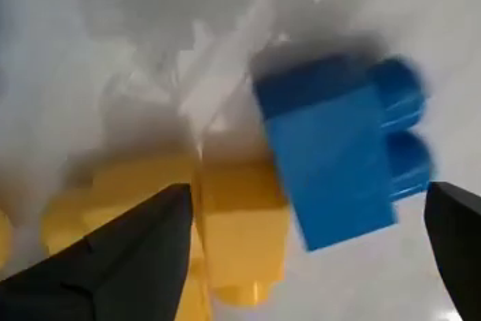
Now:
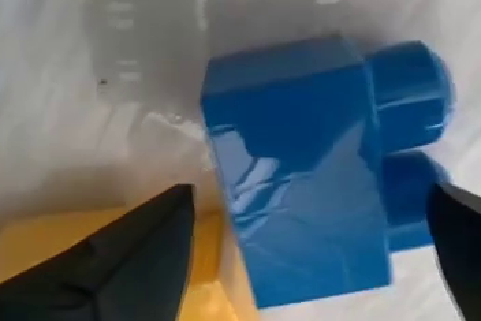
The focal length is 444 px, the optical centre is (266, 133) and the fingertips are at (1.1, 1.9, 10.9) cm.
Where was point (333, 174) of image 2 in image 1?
[352, 162]
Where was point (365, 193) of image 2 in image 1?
[372, 168]
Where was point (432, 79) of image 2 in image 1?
[413, 85]
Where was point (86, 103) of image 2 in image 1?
[155, 77]
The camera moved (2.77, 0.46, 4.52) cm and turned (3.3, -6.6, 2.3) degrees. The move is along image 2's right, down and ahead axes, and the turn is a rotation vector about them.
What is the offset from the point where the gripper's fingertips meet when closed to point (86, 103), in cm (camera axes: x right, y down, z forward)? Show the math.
In image 1: (155, 77)
Lens distortion: small
Without the rotation = (155, 77) rotated by (-3.3, 6.6, -2.3) degrees = (207, 107)
Shift in x = 207 - 86 = 121 px
Pixels from centre = 207 - 266 = -59 px
Depth = (focal length · move right - pixels from centre · move ahead) / shift = (444 · 2.77 - (-59) · 4.52) / 121 = (1229.88 - (-266.68)) / 121 = 1496.56 / 121 = 12.4 cm
Right of the camera = (x - centre x) · depth / focal length = (86 - 266) · 12.4 / 444 = -5.0 cm
Down from the camera = (y - centre y) · depth / focal length = (103 - 133) · 12.4 / 444 = -0.8 cm
From the fingertips = (right, down, depth) - fingertips = (-5.0, -0.8, 12.4) - (1.1, 1.9, 10.9) = (-6.1, -2.7, 1.5) cm
Between the fingers? no
